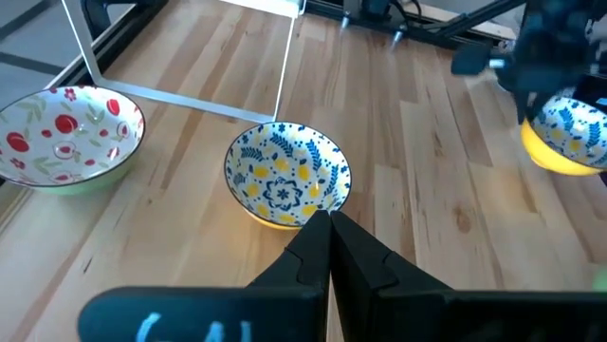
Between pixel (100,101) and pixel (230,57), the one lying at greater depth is pixel (230,57).
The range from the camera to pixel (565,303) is 0.035 m.
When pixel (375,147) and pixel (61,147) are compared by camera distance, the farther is pixel (375,147).
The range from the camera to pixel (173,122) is 0.367 m.
